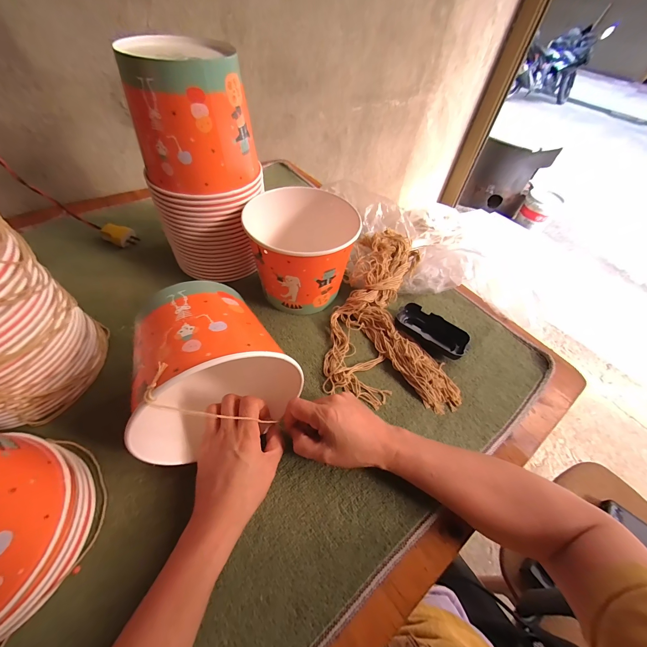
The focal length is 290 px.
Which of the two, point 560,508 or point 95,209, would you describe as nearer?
point 560,508

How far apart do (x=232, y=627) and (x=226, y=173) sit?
48.0 cm

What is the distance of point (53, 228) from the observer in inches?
21.06

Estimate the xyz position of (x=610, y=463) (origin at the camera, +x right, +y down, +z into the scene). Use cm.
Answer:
(103.3, 50.3, 104.8)

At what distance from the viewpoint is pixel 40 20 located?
450mm

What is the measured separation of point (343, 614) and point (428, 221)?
1190mm

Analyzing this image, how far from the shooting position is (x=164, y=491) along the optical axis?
310 millimetres

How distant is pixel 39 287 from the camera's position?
30.1 cm

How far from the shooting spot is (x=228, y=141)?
0.36 metres

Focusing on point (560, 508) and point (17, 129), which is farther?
point (17, 129)

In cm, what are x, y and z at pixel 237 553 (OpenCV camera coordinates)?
(-8.4, 22.4, 28.3)

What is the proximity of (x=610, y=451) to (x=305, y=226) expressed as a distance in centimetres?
138.9

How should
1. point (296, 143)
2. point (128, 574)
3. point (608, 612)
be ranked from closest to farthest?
point (608, 612) < point (128, 574) < point (296, 143)

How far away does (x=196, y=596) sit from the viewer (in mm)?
232

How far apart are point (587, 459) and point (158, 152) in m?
1.52

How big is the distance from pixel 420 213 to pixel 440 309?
0.81m

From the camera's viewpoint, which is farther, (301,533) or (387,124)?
(387,124)

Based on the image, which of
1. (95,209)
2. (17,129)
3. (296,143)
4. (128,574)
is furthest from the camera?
(296,143)

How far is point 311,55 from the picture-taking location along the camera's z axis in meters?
0.70

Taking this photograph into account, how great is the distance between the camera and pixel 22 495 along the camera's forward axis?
232mm

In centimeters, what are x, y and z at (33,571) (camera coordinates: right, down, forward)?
(-23.4, 20.1, 23.5)

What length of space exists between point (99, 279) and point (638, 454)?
1.73m

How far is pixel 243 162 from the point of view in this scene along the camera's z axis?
0.40 metres
